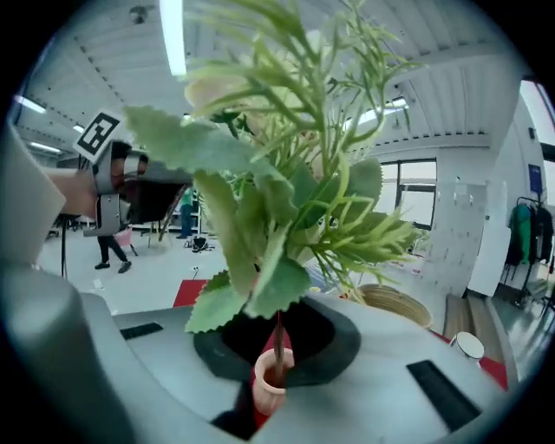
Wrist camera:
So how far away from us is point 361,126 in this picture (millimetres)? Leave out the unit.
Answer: 2025
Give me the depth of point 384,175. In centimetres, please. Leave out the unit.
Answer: 274.7
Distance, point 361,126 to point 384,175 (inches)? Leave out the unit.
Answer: 58.2
